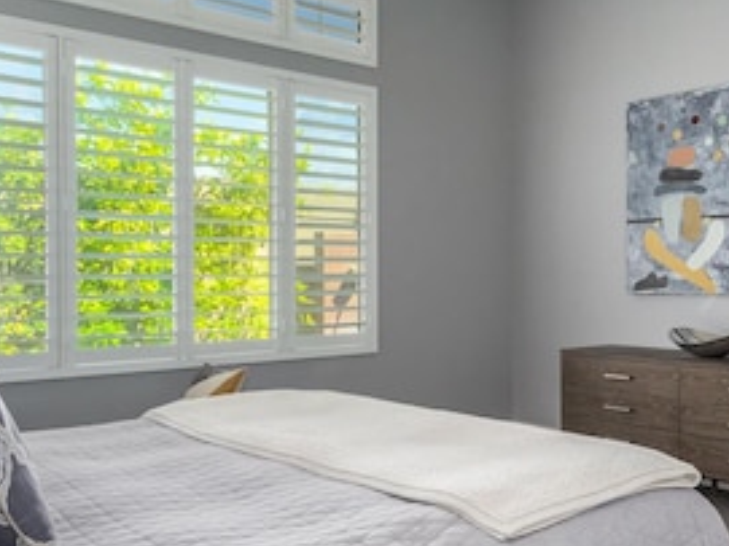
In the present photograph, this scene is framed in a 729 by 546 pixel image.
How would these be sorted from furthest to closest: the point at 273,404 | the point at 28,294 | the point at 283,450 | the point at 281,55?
the point at 281,55 > the point at 28,294 > the point at 273,404 > the point at 283,450

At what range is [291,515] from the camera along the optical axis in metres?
1.52

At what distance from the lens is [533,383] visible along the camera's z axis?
5133mm

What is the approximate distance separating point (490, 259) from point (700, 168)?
1.48 m

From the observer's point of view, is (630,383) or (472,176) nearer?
(630,383)

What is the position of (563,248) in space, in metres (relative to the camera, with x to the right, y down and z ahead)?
(1.17, -0.14, 4.94)

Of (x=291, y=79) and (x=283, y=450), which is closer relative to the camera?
(x=283, y=450)

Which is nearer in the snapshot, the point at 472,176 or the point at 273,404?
the point at 273,404

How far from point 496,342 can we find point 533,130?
131cm

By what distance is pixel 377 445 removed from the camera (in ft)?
6.35

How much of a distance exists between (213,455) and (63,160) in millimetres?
2080

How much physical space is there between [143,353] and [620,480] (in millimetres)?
2755

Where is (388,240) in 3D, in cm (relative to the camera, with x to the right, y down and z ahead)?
(15, -17, 474)

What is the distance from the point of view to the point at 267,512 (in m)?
1.55

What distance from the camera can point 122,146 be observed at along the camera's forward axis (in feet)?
12.8

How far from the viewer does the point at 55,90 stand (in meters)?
3.76

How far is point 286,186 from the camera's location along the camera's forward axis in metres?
4.36

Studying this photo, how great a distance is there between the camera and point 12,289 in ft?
12.0

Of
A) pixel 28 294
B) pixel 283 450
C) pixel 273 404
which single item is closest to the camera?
pixel 283 450

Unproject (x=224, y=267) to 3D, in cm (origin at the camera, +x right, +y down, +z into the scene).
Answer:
(-62, -3, 417)

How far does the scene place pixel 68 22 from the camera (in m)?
3.82

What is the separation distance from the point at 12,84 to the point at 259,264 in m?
1.26

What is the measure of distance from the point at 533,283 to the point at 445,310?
1.95 ft
